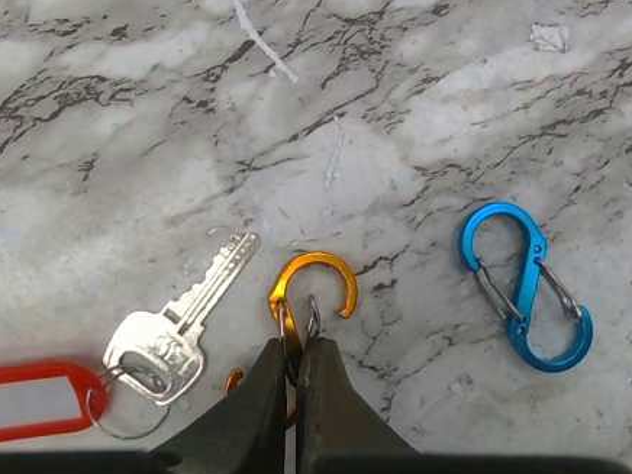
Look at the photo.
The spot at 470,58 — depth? Roughly 0.159m.
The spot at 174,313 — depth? Roughly 0.152m.
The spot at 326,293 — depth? Roughly 0.155m.
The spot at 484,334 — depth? Roughly 0.158m.
